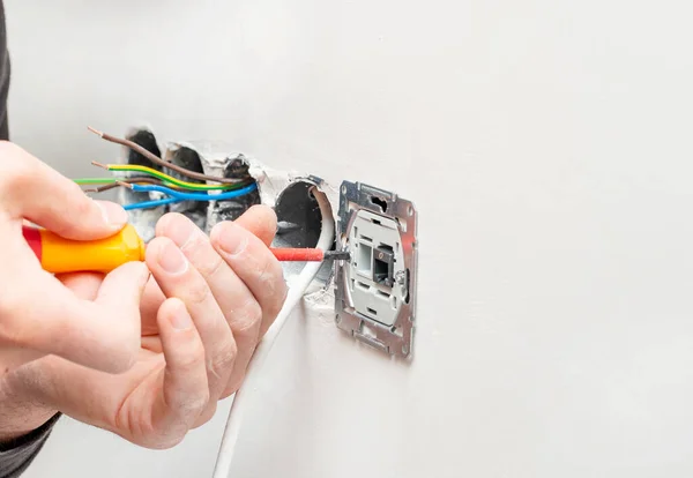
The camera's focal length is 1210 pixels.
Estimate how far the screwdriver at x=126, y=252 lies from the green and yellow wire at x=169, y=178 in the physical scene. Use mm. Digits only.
220
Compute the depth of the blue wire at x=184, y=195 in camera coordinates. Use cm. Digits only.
69.8
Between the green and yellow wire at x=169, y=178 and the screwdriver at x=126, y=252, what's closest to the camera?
screwdriver
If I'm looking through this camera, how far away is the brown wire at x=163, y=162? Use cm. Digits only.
70.6
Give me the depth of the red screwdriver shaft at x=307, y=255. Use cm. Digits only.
59.5
